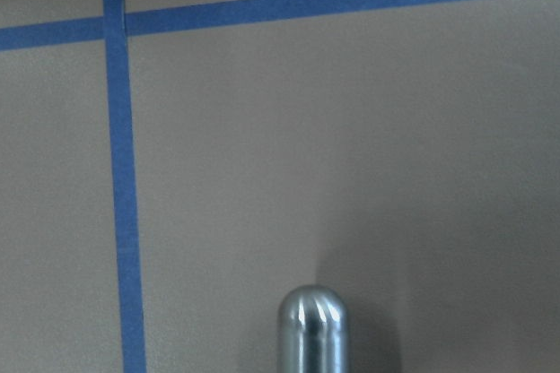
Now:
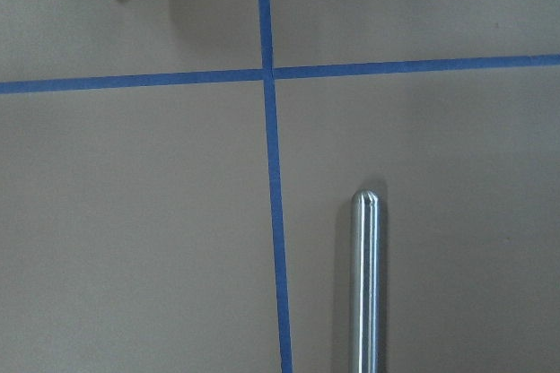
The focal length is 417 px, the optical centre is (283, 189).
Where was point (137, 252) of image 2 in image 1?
out of view
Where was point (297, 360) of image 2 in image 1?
out of view
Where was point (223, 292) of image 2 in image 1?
out of view
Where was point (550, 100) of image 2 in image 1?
out of view
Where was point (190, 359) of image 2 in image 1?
out of view
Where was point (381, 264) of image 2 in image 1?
out of view
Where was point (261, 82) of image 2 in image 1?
[104, 44]
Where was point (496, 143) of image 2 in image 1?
out of view
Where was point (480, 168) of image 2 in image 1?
out of view
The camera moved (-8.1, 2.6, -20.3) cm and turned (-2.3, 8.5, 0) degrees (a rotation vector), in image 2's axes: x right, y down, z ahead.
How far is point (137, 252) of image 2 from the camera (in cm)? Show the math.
In image 1: out of view, so can't triangulate
Depth by eye ≈ 36.4 cm
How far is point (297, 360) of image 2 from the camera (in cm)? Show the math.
In image 1: out of view, so can't triangulate
Depth by eye ≈ 37.3 cm
